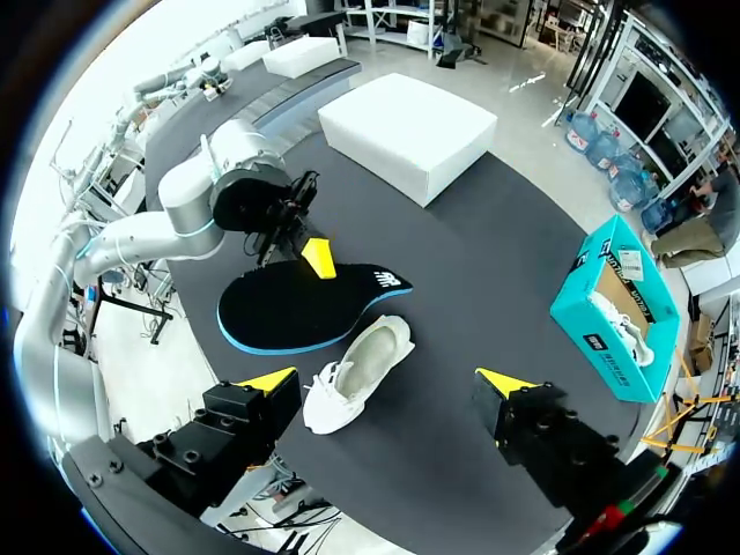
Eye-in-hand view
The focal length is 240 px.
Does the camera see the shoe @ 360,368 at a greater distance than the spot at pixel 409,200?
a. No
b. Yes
a.
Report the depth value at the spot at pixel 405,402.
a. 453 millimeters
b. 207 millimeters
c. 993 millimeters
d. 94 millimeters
a.
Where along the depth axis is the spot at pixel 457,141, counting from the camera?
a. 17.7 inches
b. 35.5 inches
a.
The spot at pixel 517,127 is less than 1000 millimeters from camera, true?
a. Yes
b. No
b.
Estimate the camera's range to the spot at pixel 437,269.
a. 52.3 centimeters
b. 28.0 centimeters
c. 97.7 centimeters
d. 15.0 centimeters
a.
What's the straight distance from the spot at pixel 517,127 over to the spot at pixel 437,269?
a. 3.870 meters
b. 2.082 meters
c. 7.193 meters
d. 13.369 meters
b.
